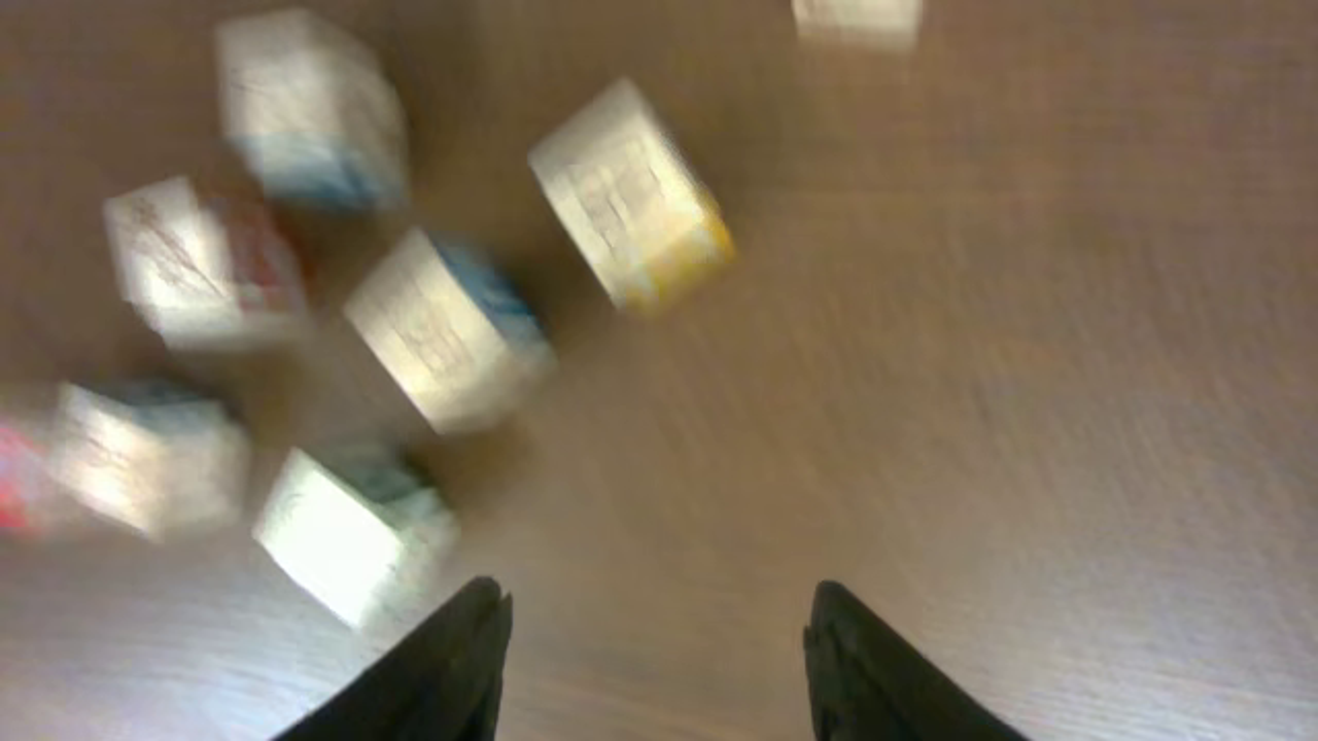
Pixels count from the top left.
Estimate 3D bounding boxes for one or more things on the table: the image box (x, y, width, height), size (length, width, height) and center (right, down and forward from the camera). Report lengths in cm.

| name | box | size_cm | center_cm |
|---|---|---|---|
| white cube | [529, 80, 204, 229] | [5.8, 3.2, 3.2] | [-0.9, -4.7, 16.5] |
| white cube | [346, 228, 208, 204] | [6.1, 4.1, 3.1] | [-6.1, -1.5, 18.0] |
| white cube | [218, 10, 188, 198] | [8.0, 4.7, 3.2] | [-11.4, -7.8, 19.1] |
| white cube | [105, 177, 202, 173] | [5.8, 5.5, 3.1] | [-14.5, -3.5, 20.0] |

